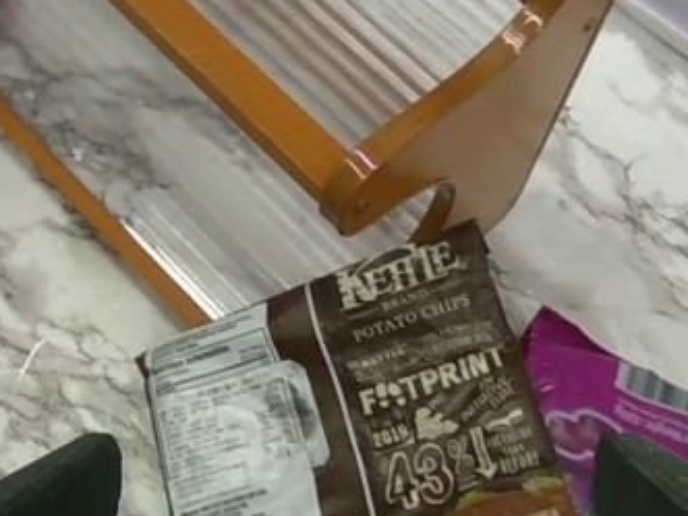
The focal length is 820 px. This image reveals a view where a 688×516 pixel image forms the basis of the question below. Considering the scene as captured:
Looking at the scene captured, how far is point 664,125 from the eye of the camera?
0.508 m

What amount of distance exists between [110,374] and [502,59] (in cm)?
24.5

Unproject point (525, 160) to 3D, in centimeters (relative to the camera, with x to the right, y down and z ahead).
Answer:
(9.0, -4.7, 40.4)

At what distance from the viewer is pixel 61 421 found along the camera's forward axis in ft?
1.308

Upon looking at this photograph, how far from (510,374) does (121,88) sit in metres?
0.287

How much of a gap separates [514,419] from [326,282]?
0.335ft

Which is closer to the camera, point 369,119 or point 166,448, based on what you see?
point 166,448

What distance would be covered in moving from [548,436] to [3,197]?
313 mm

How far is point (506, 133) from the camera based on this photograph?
0.349 m

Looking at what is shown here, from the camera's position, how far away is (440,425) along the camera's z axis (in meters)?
0.348

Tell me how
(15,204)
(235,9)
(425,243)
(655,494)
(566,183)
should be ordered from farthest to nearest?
1. (235,9)
2. (566,183)
3. (15,204)
4. (425,243)
5. (655,494)

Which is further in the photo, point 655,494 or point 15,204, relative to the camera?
point 15,204

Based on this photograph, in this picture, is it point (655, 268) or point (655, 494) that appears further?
point (655, 268)

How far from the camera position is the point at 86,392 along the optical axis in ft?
1.333

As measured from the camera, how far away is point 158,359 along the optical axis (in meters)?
0.379

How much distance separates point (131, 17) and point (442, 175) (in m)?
0.132

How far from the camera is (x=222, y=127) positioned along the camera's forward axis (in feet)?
1.589

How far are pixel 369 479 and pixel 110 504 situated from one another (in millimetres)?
211

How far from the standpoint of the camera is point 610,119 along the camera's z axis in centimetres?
50.8

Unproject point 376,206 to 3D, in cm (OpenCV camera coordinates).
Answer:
(1.2, -1.8, 29.6)

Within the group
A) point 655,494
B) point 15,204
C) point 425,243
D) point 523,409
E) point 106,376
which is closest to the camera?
point 655,494

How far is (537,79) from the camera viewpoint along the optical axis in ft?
1.069

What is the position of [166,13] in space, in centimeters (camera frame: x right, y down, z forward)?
(-6.5, -8.9, 31.5)
